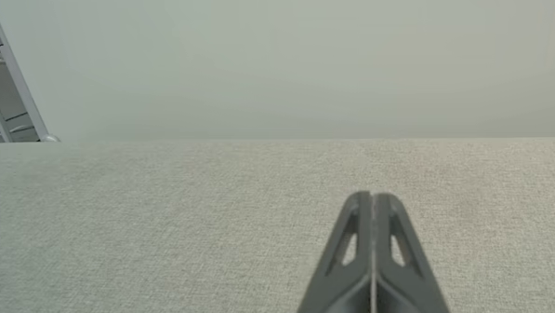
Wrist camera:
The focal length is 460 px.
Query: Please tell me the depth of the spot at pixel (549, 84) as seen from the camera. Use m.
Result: 0.591 metres
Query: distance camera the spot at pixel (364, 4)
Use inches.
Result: 25.1 inches
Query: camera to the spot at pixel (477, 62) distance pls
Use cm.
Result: 61.7 centimetres
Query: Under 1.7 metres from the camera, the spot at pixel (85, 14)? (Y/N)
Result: Y
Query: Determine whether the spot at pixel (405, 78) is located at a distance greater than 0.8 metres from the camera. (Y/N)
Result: N
